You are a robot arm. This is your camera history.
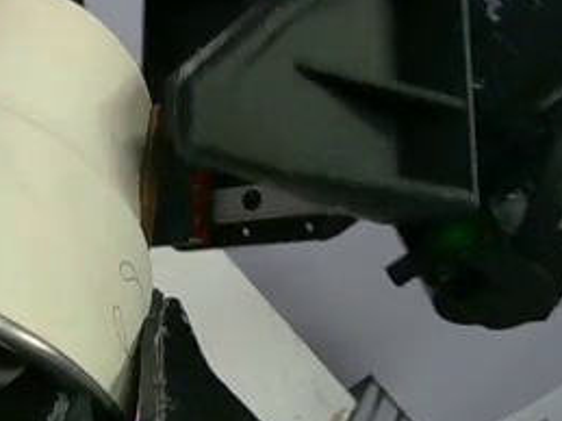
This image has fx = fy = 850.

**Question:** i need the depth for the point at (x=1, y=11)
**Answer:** About 5.4 inches.

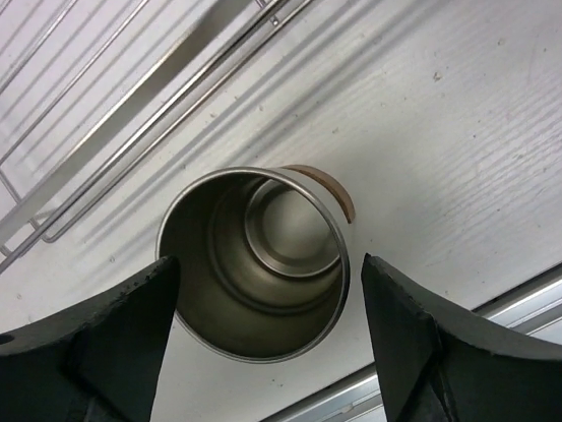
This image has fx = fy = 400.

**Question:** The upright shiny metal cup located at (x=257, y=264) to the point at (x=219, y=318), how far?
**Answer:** I get 2.3 inches.

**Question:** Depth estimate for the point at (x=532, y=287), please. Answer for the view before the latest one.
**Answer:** The depth is 13.3 inches.

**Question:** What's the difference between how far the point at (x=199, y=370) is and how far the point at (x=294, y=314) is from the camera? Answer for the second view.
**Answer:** Around 3.1 inches, I think.

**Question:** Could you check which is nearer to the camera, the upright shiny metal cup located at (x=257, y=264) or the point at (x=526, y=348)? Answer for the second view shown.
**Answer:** I'd say the point at (x=526, y=348).

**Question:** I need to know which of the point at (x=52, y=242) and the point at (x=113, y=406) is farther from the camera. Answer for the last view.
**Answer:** The point at (x=52, y=242).

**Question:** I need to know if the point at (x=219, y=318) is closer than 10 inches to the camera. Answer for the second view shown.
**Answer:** yep

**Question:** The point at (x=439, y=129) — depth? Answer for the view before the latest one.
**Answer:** Close to 7.5 inches.

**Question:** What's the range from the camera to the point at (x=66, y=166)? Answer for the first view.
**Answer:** It's 4.7 inches away.

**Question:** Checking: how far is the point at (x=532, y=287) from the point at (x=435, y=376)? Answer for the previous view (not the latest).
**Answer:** It comes to 23.3 inches.

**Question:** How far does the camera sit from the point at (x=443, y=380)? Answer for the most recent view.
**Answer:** Looks like 3.2 inches.

